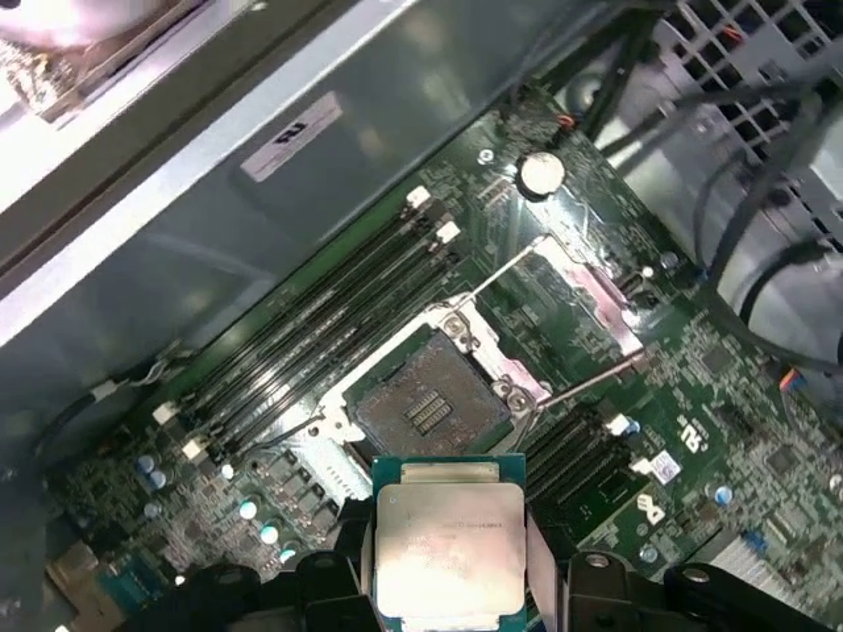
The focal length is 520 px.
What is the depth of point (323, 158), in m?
0.165
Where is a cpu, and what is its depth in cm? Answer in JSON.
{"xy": [448, 548], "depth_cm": 14.5}
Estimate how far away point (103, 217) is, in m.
0.098
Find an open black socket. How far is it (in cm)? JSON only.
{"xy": [430, 400], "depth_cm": 24.6}
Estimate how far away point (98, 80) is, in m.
0.262
